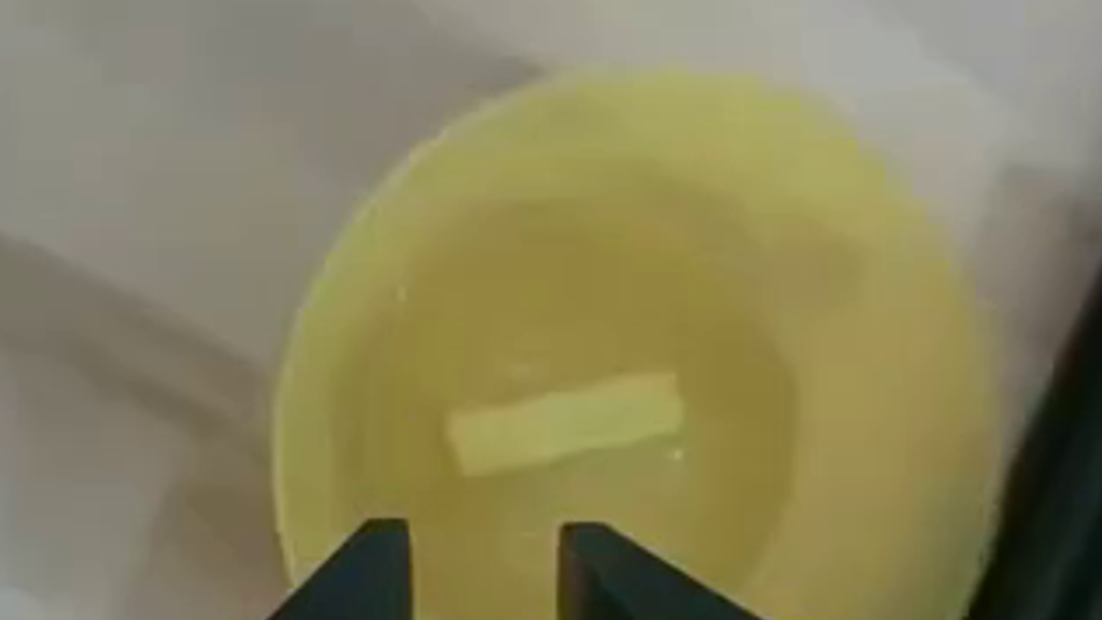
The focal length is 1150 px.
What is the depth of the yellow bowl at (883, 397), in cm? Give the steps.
Real size ≈ 13.9 cm
Edge pixels: (288, 555), (967, 294)
Size in the image = √((967 − 288)² + (555 − 294)²) = 727 px
Depth = focal length × real size ÷ size in the image = 1150 × 13.9 ÷ 727 = 22.0 cm
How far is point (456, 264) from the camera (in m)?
0.21
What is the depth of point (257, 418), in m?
0.22
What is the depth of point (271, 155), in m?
0.22
